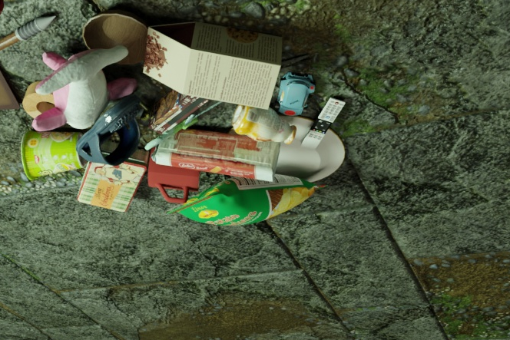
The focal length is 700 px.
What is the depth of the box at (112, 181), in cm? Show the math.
Edges: (83, 175), (144, 175)
Actual size ≈ 12.6 cm
Apparent size = 144 - 83 = 61 px
Depth = focal length * actual size / apparent size = 700 * 12.6 / 61 = 144.6 cm
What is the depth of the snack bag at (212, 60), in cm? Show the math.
Edges: (145, 51), (279, 73)
Actual size ≈ 21.3 cm
Apparent size = sqrt((279 - 145)^2 + (73 - 51)^2) = 136 px
Depth = focal length * actual size / apparent size = 700 * 21.3 / 136 = 109.6 cm
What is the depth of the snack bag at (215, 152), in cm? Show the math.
Edges: (160, 143), (277, 161)
Actual size ≈ 21.6 cm
Apparent size = sqrt((277 - 160)^2 + (161 - 143)^2) = 118 px
Depth = focal length * actual size / apparent size = 700 * 21.6 / 118 = 128.1 cm
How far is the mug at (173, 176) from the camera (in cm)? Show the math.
Edges: (147, 166), (198, 188)
Actual size ≈ 10.6 cm
Apparent size = sqrt((198 - 147)^2 + (188 - 166)^2) = 56 px
Depth = focal length * actual size / apparent size = 700 * 10.6 / 56 = 132.5 cm
